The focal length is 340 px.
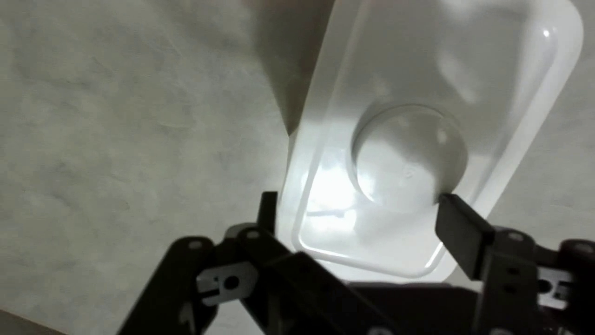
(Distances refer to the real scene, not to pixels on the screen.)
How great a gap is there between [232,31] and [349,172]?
0.19 metres

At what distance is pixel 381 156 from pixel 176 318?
111mm

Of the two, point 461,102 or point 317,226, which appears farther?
point 317,226

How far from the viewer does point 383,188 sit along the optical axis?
0.542 ft

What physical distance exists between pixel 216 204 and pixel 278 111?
0.13m

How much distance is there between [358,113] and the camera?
0.15 metres

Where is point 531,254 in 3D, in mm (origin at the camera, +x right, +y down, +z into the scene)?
(74, 27, 109)

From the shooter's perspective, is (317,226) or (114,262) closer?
(317,226)

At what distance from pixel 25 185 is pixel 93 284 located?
0.477 feet

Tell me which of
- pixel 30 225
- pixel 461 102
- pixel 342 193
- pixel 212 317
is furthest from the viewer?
pixel 30 225

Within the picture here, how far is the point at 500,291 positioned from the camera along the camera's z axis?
84mm

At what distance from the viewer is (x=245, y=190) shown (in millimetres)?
362

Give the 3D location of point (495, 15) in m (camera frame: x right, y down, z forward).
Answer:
(0.078, -0.061, 0.136)

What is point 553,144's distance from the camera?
331 mm

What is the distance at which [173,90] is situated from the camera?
12.48 inches

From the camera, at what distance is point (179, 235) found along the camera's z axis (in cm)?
38.9

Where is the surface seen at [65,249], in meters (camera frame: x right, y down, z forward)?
(-0.275, 0.095, 0.403)

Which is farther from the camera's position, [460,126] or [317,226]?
[317,226]

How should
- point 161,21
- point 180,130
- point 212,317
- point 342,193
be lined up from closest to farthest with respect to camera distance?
1. point 212,317
2. point 342,193
3. point 161,21
4. point 180,130

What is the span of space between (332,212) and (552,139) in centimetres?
27.6

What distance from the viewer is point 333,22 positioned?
5.48 inches

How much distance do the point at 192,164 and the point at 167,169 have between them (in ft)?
0.09

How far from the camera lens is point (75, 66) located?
0.31 metres
